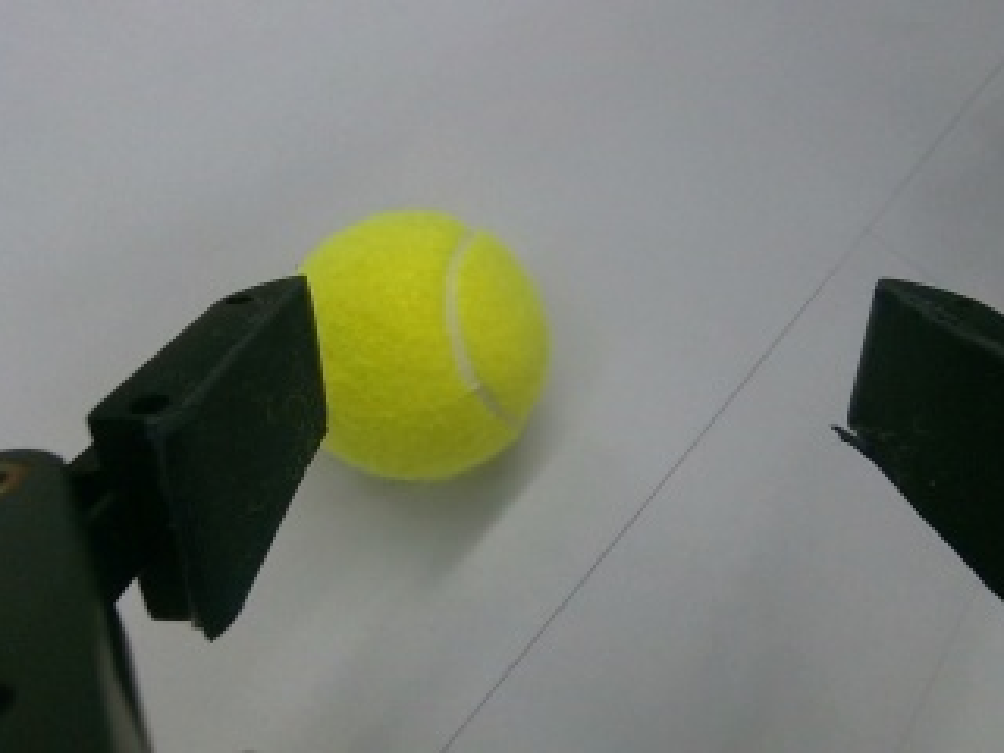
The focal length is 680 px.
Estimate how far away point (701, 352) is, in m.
0.225
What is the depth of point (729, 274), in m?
0.242
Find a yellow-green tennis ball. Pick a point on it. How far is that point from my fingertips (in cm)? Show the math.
Where the fingertips would meet: pixel (575, 346), depth ≈ 10.8 cm
Yellow-green tennis ball: pixel (421, 293), depth ≈ 14.3 cm
Forward = object depth - fingertip depth = 14.3 - 10.8 = 3.5 cm
Right of the fingertips ≈ -3.1 cm
Down from the fingertips ≈ -1.3 cm
Total distance = √(forward² + right² + down²) = √(3.5² + (-3.1)² + (-1.3)²) = 4.9 cm
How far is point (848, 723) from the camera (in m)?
0.181
